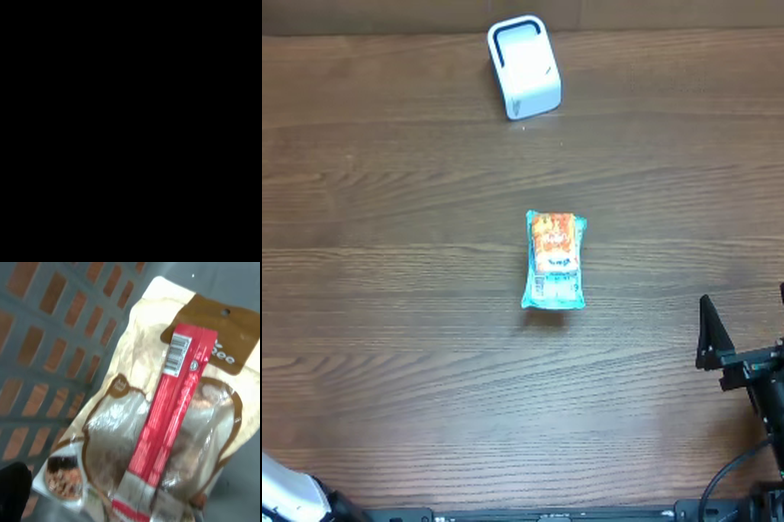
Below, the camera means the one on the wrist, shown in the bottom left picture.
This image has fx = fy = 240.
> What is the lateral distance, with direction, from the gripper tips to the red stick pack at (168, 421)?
Right: 0.6 inches
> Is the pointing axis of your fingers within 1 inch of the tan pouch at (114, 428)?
No
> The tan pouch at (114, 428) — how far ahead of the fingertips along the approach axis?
About 4.0 inches
